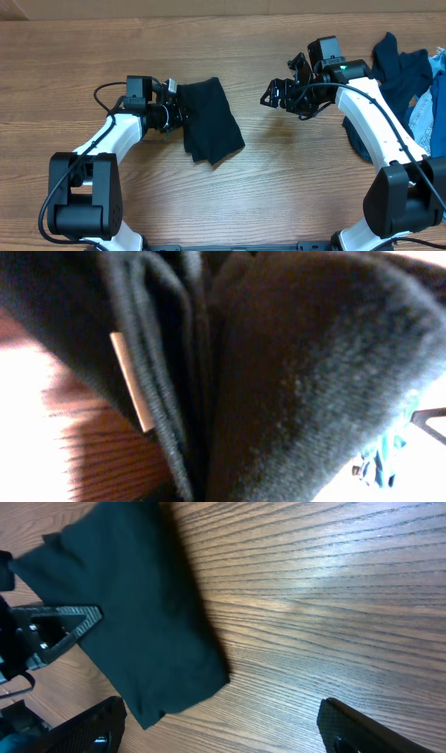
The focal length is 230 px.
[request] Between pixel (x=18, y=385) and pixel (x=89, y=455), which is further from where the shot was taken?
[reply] The farther one is pixel (x=89, y=455).
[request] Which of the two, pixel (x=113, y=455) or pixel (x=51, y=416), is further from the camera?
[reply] Pixel (x=113, y=455) is more distant.
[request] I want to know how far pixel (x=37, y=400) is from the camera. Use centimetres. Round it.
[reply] I'd estimate 9 centimeters.
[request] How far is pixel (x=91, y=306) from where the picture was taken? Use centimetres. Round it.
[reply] That's 10 centimeters.
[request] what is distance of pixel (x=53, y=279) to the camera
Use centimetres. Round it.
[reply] Depth: 9 centimeters.
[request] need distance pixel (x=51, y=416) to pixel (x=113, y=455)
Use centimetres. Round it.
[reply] Best guess: 4 centimeters.
